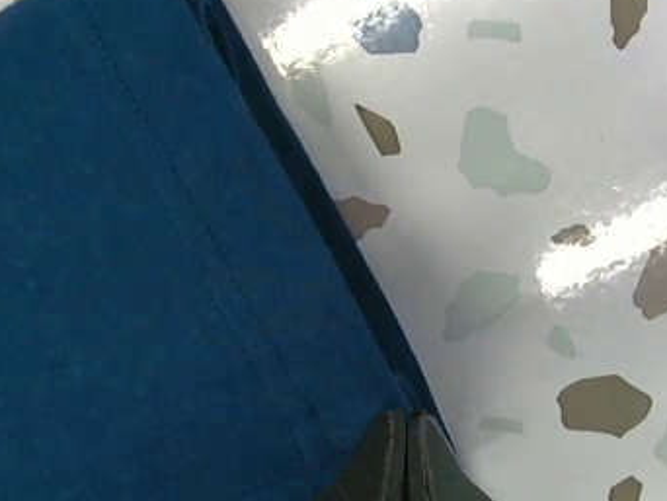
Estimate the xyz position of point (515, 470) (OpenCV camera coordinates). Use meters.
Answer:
(0.044, 0.053, 0.177)

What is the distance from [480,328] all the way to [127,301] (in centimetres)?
7.7

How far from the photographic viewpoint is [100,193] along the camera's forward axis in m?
0.164

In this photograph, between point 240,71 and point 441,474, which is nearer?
point 441,474

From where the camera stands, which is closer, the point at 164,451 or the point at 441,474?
the point at 441,474

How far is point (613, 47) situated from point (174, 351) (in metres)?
0.111

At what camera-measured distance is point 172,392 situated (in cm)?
17.1

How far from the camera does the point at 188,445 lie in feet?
0.569

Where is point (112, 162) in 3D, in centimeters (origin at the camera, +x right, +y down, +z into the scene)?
(-4.4, -1.7, 16.2)

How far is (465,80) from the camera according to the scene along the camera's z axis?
0.521ft

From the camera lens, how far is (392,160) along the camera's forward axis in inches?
6.49

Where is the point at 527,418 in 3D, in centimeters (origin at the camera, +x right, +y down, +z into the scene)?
(4.5, 3.9, 17.4)

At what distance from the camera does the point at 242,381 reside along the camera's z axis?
16.7cm

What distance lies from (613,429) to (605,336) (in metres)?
0.024

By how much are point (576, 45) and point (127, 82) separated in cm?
8.9

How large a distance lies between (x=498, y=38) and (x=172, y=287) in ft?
0.275

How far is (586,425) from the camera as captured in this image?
0.565ft

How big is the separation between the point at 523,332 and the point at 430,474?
2.82 inches

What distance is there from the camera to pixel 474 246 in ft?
0.546

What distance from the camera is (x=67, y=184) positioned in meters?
0.165
